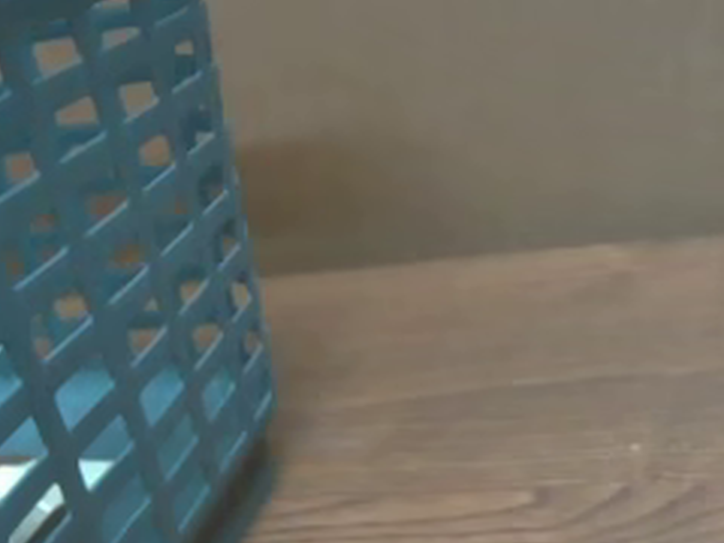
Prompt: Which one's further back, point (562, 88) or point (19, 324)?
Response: point (562, 88)

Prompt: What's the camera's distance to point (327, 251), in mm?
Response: 704 millimetres

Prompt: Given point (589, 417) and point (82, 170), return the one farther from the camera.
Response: point (589, 417)

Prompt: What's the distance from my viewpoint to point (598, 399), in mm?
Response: 450 millimetres

